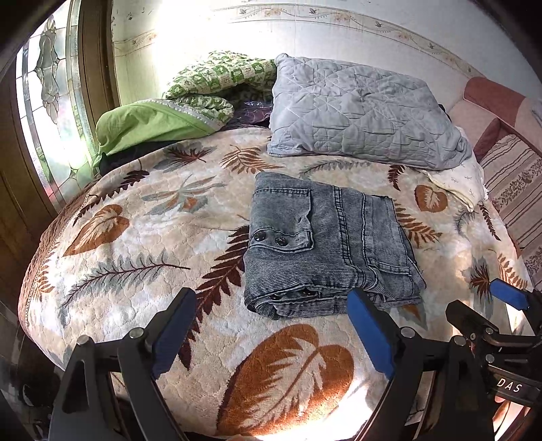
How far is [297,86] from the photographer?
0.49 metres

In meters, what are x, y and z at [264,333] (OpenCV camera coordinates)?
(-0.006, 0.105, 0.199)

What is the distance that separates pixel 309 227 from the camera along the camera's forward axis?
249 millimetres

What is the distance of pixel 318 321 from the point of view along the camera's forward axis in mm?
210

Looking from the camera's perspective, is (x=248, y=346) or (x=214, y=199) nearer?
(x=248, y=346)

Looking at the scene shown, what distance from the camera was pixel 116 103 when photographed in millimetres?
696

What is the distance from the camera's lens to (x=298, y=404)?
150mm

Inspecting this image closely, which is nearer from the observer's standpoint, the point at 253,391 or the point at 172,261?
the point at 253,391

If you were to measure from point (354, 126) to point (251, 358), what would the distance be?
20.78 inches

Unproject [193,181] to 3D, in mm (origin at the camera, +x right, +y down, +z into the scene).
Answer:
(-163, -110, 414)

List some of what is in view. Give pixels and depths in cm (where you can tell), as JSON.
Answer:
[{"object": "bright window", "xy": [51, 102]}, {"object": "gray quilted pillow", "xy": [366, 112], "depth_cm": 43.5}, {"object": "green pillow", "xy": [149, 124], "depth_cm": 44.4}, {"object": "bed blanket", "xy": [142, 237], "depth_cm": 28.7}, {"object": "pants", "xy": [327, 248], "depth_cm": 22.2}]

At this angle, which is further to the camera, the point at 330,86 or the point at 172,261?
the point at 330,86

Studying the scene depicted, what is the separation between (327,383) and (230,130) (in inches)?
25.27

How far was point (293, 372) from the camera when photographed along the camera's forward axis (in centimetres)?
17.1

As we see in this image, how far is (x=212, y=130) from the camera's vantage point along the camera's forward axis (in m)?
0.54

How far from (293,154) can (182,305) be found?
1.613ft

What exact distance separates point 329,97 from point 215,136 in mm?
346

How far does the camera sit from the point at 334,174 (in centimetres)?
44.8
